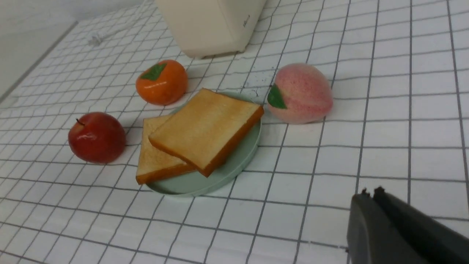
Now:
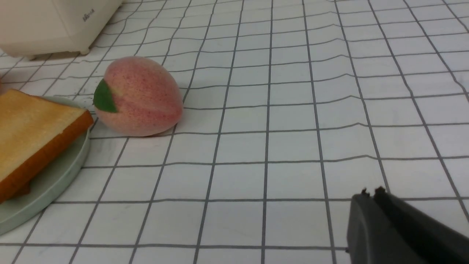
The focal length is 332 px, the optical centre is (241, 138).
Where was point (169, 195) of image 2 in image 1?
[327, 171]
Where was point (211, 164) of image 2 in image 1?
[360, 147]
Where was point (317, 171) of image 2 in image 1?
[459, 156]
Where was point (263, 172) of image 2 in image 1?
[407, 156]
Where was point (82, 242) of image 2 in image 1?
[267, 199]
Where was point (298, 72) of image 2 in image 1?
[440, 61]
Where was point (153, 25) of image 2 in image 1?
[296, 20]
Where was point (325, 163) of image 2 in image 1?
[466, 150]
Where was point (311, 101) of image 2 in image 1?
[454, 91]
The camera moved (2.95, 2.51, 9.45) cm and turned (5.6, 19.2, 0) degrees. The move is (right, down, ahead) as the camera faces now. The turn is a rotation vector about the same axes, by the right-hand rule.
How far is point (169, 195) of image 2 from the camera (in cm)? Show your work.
In image 1: (327, 171)
Lens distortion: small
Corrected for the turn = (327, 171) rotated by (-5.6, -19.2, 0) degrees = (214, 203)
Disparity in x = 214 - 169 = 45 px
Pixels from centre = 214 - 241 = -27 px
Depth = (focal length * move right - pixels from centre * move ahead) / disparity = (332 * 2.95 - (-27) * 9.45) / 45 = (979.4 - (-255.15)) / 45 = 1234.55 / 45 = 27.4 cm
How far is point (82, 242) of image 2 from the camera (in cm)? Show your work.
In image 1: (267, 199)
Lens distortion: small
Corrected for the turn = (267, 199) rotated by (-5.6, -19.2, 0) degrees = (153, 236)
Disparity in x = 153 - 82 = 71 px
Pixels from centre = 153 - 241 = -88 px
Depth = (focal length * move right - pixels from centre * move ahead) / disparity = (332 * 2.95 - (-88) * 9.45) / 71 = (979.4 - (-831.6)) / 71 = 1811 / 71 = 25.5 cm
